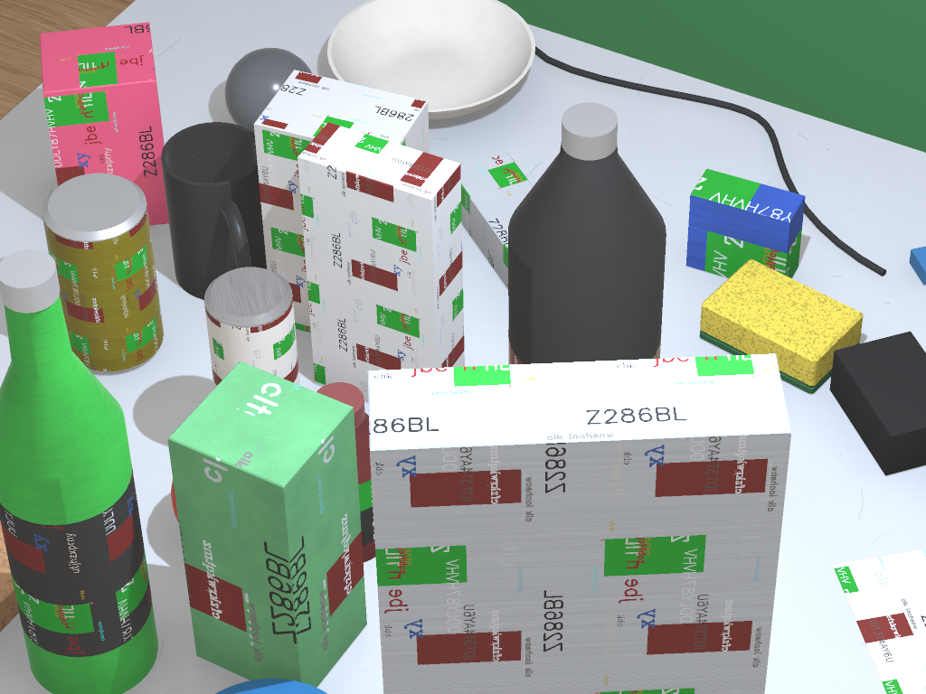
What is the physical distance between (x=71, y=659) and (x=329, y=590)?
152mm

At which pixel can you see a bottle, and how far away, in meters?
(69, 501), 1.364 meters

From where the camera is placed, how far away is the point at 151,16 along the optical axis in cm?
196.9

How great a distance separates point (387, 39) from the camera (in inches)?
75.79

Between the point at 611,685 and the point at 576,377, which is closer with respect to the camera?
the point at 576,377

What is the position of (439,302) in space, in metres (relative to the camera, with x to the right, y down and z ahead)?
(-0.014, -0.028, 1.571)

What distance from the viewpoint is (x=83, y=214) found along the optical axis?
1608 millimetres

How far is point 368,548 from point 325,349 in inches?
6.14

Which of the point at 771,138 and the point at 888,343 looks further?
the point at 771,138

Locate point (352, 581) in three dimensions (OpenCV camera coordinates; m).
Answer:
(-0.064, 0.136, 1.474)

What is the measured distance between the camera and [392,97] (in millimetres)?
1612

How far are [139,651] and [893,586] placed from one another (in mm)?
450

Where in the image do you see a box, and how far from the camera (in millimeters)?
(885, 398), 1599 millimeters

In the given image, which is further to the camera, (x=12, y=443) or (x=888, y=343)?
(x=888, y=343)

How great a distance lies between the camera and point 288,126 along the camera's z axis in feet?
5.222

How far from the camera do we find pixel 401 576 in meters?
1.293

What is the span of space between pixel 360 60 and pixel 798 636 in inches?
24.32

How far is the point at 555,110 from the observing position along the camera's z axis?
6.154ft

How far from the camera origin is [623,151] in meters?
1.840
